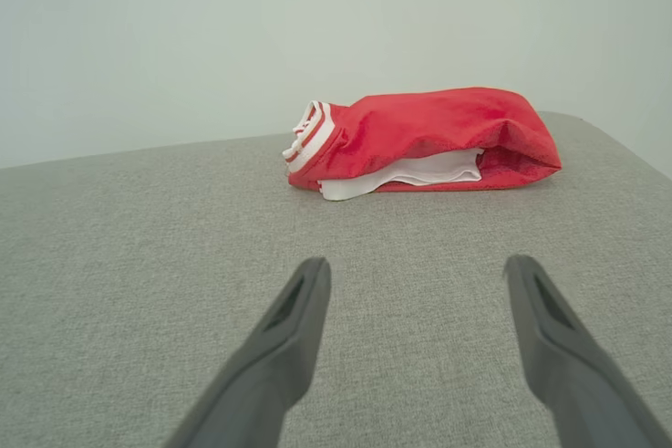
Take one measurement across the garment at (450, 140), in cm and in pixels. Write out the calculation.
True span ~ 19.3 cm
Opposite edges: (285, 150), (550, 134)
Span in the image = sqrt((550 - 285)**2 + (150 - 134)**2) = 265 px
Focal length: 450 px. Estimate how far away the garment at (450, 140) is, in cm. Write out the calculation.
Depth = focal length * true span / span in the image = 450 * 19.3 / 265 = 32.8 cm
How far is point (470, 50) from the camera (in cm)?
61.5
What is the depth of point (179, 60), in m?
0.56
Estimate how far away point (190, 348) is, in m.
0.23
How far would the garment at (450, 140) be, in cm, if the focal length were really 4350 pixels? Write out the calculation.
Depth = focal length * true span / span in the image = 4350 * 19.3 / 265 = 316.8 cm
